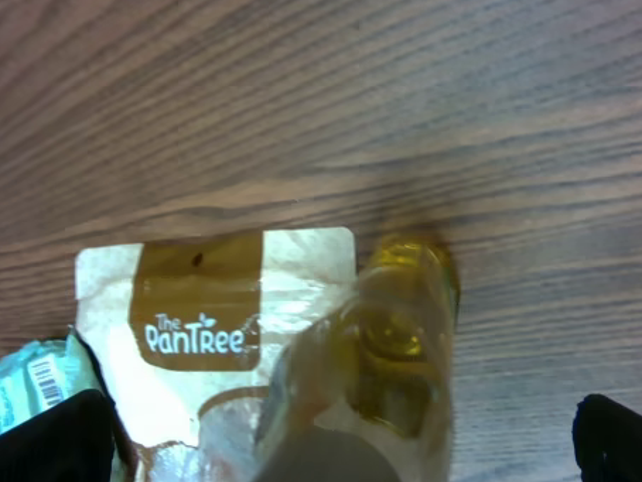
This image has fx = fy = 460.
Counting everything to the gripper's left as seen by the camera, is the black barcode at (40, 369) one of the things counted? Answer: yes
Turn this photo upside down. Is the pale green packet at (17, 386) then to the left or right of the gripper? Answer: right
